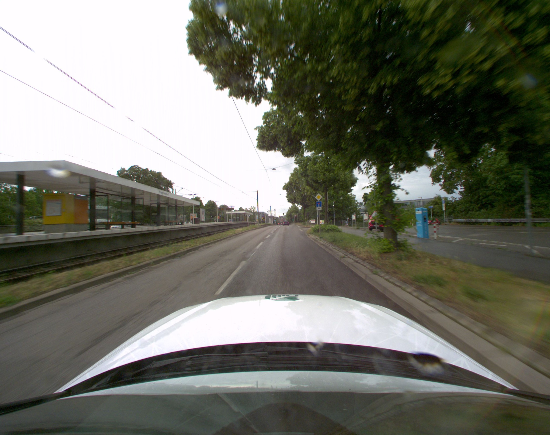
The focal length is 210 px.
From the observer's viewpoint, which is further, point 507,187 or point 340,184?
point 507,187

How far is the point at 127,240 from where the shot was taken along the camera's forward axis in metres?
13.0

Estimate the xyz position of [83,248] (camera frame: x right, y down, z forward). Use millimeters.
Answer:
(-9508, 1556, 10004)

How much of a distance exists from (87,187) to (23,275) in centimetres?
768

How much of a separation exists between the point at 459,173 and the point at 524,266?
2503 centimetres

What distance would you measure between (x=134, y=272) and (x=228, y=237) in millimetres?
10961

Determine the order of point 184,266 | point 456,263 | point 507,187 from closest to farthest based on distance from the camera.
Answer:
point 456,263 → point 184,266 → point 507,187

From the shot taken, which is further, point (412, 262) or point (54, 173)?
point (54, 173)

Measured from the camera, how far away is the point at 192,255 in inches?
347

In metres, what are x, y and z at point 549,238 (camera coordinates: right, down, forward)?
(15.11, 1.24, 11.49)

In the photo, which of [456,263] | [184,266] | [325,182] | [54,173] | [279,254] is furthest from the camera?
[325,182]

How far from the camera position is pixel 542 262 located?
5.44 metres

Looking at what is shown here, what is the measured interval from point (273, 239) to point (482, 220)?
2417cm

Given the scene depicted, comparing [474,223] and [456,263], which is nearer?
[456,263]

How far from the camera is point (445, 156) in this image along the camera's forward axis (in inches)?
273

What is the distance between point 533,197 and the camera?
64.1ft

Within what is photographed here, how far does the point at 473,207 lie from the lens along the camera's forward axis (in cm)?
2443

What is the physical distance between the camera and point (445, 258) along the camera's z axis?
5953 millimetres

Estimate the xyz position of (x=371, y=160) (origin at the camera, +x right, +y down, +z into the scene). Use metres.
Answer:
(3.16, -1.88, 7.07)

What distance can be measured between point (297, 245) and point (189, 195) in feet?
73.2

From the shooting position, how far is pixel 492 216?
21870 millimetres

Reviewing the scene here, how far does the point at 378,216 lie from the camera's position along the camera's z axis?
696 cm

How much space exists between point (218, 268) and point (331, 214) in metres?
53.4
